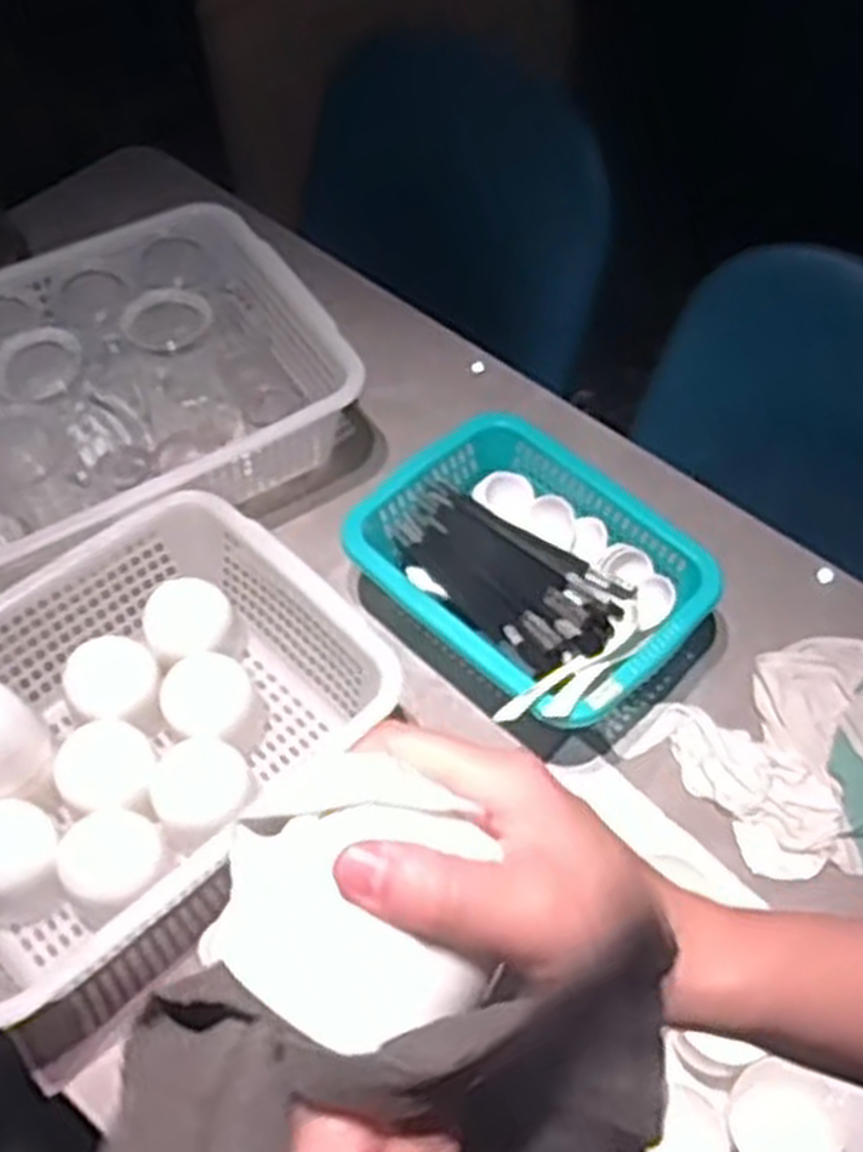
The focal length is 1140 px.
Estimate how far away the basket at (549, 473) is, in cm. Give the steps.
Edges: (404, 460), (662, 671)
Actual span ≈ 27.3 cm
Apparent span = sqrt((662 - 404)^2 + (671 - 460)^2) = 333 px
Distance = focal length * actual span / apparent span = 1140 * 27.3 / 333 = 93.5 cm
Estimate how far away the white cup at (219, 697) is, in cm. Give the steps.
Edges: (158, 701), (264, 702)
Actual span ≈ 8.2 cm
Apparent span = sqrt((264 - 158)^2 + (702 - 701)^2) = 106 px
Distance = focal length * actual span / apparent span = 1140 * 8.2 / 106 = 88.2 cm
